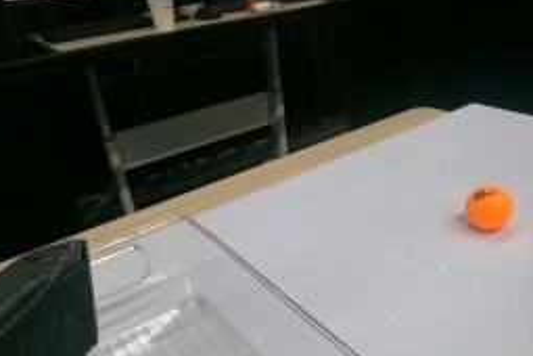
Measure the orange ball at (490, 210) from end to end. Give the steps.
Physical size ≈ 4.1 cm
Opposite edges: (490, 185), (490, 231)
Size in the image = 231 − 185 = 46 px
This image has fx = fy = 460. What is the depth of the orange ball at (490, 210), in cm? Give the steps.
Distance from the camera = focal length × physical size ÷ size in the image = 460 × 4.1 ÷ 46 = 41.0 cm
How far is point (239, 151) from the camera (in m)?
2.387
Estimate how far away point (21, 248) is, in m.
1.462
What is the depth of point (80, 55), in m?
1.021
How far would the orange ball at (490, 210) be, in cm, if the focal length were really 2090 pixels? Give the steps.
Distance from the camera = focal length × physical size ÷ size in the image = 2090 × 4.1 ÷ 46 = 186.3 cm
